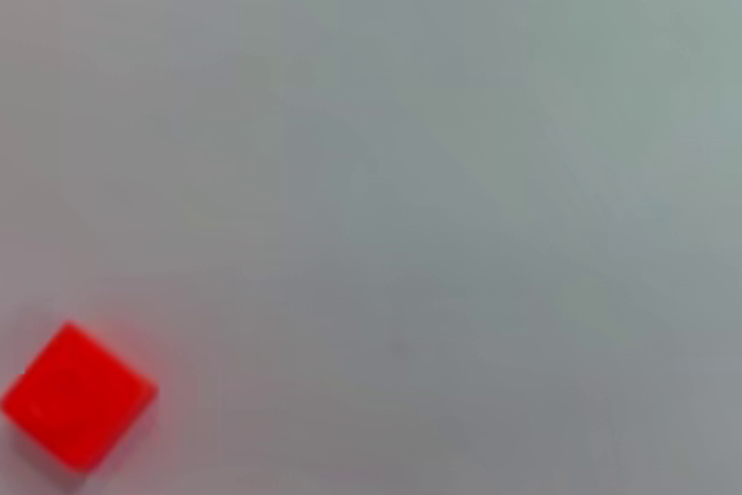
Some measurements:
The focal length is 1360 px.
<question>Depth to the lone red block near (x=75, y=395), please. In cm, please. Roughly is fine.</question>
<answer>20cm</answer>
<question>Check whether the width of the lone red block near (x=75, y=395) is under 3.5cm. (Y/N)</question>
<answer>Y</answer>
